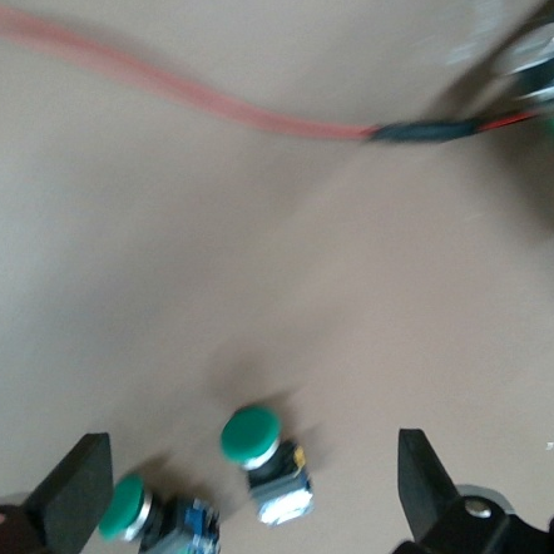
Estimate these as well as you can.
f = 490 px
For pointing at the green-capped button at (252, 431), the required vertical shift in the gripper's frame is down.
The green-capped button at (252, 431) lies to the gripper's left.
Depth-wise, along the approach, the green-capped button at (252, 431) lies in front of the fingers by 13 cm.
